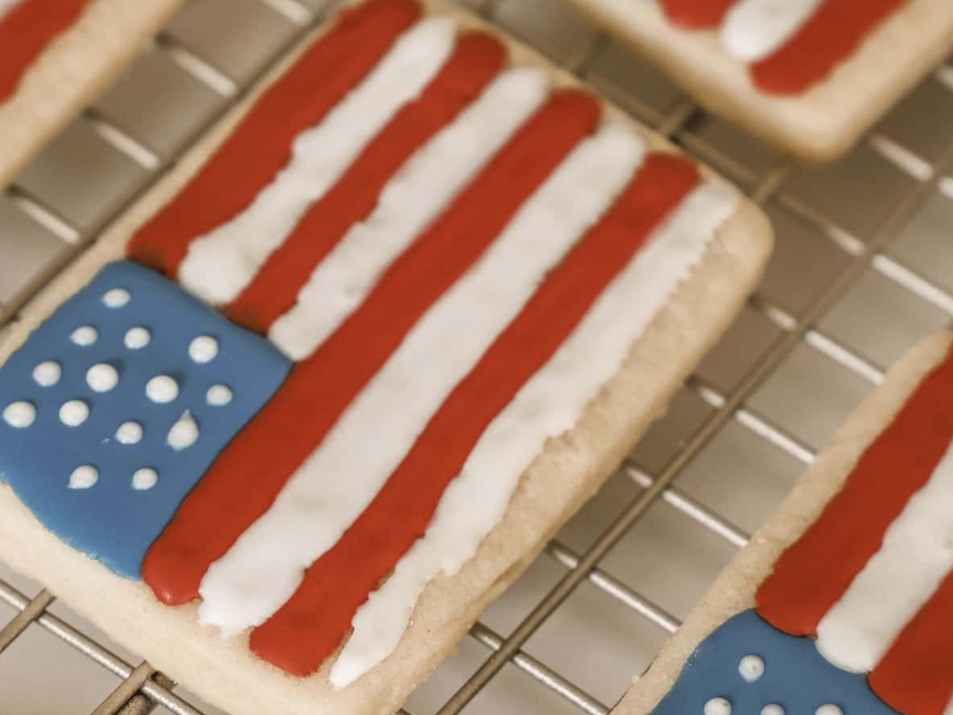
Q1. How far does the camera sit from the red icing stripe seen at x=462, y=425, in cm? Digits only.
A1. 27.1

Q2. Please check if the decorated sugar cookie seen at x=348, y=370's width goes beyond 2.2 cm. Write 1 for yes and 0 for no.
A2. 1

Q3. need width of the blue icing square seen at x=119, y=409
Give it in cm. Digits only.
A3. 2.6

Q4. depth of the decorated sugar cookie seen at x=348, y=370
Give it in cm. Digits only.
A4. 27.2

Q5. Report the depth value at the white icing stripe seen at x=538, y=425. Give it in cm. Digits only.
A5. 27.1

